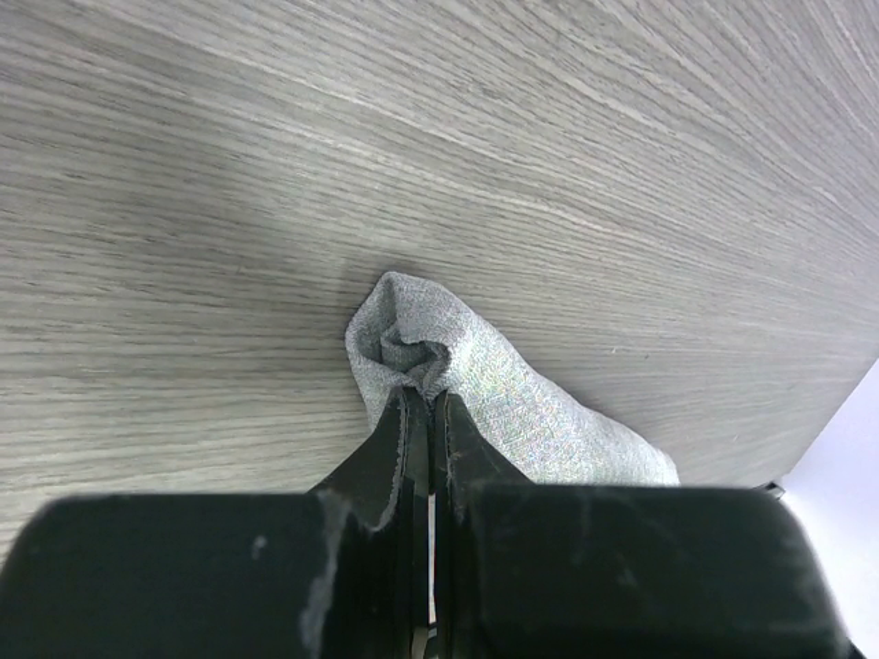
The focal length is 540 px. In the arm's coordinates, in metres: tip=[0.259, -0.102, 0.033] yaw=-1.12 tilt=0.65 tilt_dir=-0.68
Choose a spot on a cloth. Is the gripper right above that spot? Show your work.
Cloth: at (414, 335)
Where the gripper would land: (409, 379)
Offset right in the image ~ 0.002 m
Offset up in the image ~ 0.016 m
Image right, in the arm's axes = (cos(yaw), sin(yaw)) = (cos(-1.12), sin(-1.12)) = (0.436, -0.900)
Image up, in the arm's axes = (-sin(yaw), cos(yaw)) = (0.900, 0.436)
Move = offset right * image right + offset up * image up = 0.002 * (0.436, -0.900) + 0.016 * (0.900, 0.436) = (0.015, 0.005) m
Goal = tip + move = (0.259, -0.102) + (0.015, 0.005) = (0.274, -0.097) m
Length of the move = sqrt(0.015**2 + 0.005**2) = 0.016 m
Lined up (within 0.02 m)? 0.016 < 0.02, so yes
